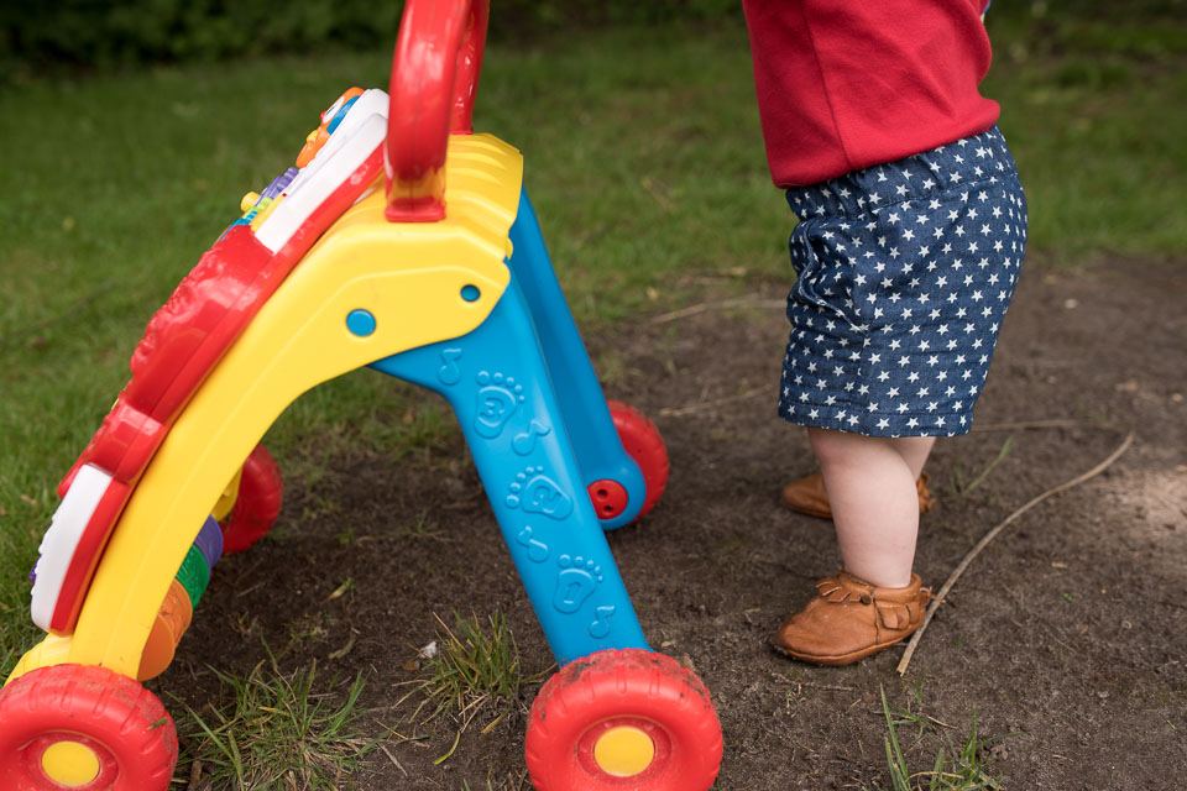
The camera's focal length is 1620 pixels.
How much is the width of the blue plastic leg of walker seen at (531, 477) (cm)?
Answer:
Roughly 7 centimetres.
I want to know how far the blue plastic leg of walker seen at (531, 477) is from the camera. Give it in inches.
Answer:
The blue plastic leg of walker seen at (531, 477) sits about 33 inches away.
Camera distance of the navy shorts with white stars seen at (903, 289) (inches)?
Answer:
Roughly 37 inches from the viewpoint.
